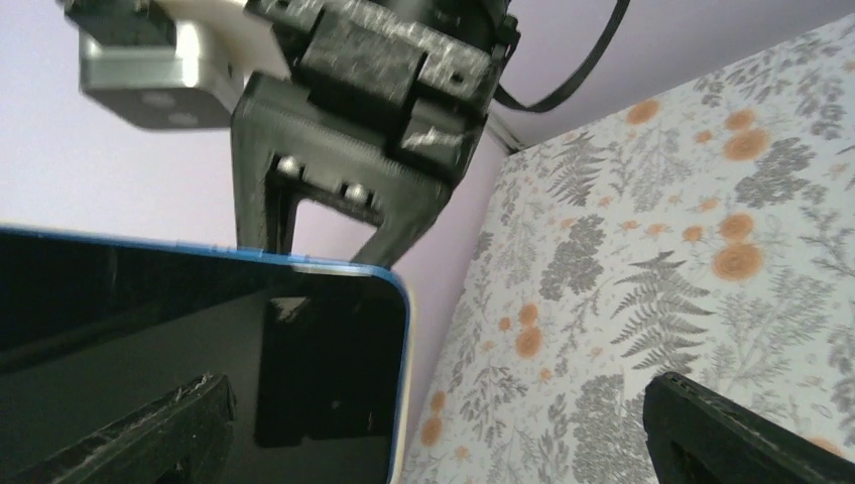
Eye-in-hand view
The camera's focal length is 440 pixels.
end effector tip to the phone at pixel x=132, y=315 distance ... 9 centimeters
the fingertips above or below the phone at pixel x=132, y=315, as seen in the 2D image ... below
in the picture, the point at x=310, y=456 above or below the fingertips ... below
